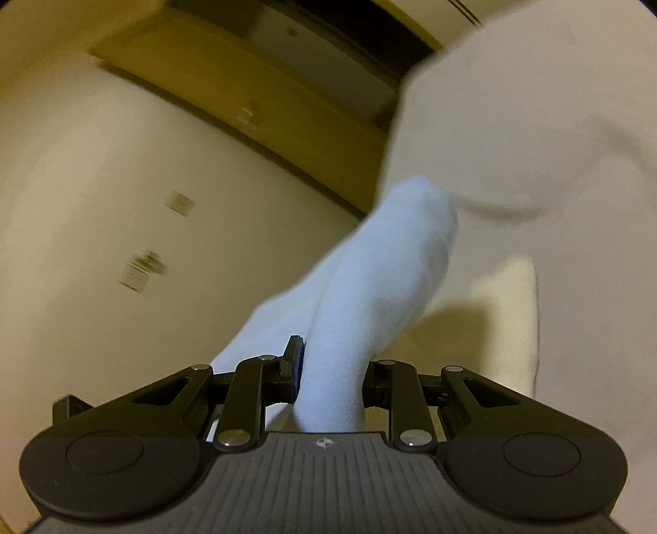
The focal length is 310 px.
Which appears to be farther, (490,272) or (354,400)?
(490,272)

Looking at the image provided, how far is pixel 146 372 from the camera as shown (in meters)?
0.938

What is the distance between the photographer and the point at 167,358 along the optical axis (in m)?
0.996

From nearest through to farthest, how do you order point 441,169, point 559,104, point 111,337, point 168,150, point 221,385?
point 221,385 → point 559,104 → point 441,169 → point 111,337 → point 168,150

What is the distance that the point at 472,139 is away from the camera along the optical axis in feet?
1.353

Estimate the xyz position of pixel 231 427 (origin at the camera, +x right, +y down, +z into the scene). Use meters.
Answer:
(-0.022, 0.032, 0.061)

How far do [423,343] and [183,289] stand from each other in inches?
39.39

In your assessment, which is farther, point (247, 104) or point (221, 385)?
point (247, 104)

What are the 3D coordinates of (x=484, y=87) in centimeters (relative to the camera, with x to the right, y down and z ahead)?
(29.2, -36.8, 43.7)

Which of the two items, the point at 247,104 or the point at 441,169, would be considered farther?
the point at 247,104

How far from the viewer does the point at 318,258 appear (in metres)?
1.438

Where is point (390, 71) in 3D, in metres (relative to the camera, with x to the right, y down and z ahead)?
(0.517, -1.796, 2.117)

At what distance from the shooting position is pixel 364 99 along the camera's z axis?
2.313 metres

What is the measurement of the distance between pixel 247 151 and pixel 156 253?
64.9 centimetres

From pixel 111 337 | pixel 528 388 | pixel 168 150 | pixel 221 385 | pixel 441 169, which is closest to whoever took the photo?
pixel 221 385

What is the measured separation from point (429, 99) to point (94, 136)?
1.315 metres

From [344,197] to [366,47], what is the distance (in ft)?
5.283

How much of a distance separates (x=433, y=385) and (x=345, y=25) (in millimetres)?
2697

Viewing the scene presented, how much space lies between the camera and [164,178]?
109.3cm

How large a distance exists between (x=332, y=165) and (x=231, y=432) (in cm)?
152.7

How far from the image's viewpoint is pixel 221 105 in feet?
3.919

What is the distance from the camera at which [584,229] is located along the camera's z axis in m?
0.225

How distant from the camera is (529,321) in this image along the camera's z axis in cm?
25.5
